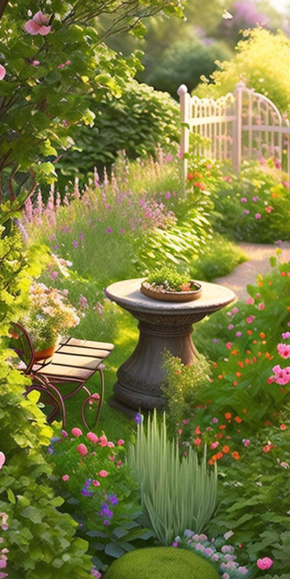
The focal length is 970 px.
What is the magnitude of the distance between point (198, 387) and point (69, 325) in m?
0.92

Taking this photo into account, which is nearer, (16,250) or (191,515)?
(16,250)

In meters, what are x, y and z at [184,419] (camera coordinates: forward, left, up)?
(6.24, -0.25, -0.84)

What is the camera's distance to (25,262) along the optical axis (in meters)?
3.85

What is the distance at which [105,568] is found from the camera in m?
4.41

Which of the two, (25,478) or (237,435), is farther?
(237,435)

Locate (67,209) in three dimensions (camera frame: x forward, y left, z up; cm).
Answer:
(1011, 81, 82)

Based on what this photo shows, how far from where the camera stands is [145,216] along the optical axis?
1019 cm

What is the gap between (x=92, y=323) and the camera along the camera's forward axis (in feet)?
25.6

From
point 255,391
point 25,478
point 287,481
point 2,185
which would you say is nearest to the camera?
point 25,478

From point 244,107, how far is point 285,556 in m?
11.8

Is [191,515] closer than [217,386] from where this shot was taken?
Yes

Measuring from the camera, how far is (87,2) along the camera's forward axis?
424cm

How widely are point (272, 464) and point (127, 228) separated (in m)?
5.40

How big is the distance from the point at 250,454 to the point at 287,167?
9.24 meters

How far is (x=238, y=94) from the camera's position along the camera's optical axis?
13807 mm

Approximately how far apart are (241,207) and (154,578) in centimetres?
832

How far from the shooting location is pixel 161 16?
251 inches

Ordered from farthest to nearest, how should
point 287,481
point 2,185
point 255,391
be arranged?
point 2,185 > point 255,391 > point 287,481

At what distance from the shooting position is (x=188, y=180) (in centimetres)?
1171

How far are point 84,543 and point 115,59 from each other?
310cm

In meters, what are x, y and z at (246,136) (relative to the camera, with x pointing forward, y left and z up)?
(14.38, -1.50, 2.25)

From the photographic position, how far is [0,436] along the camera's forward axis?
3787mm
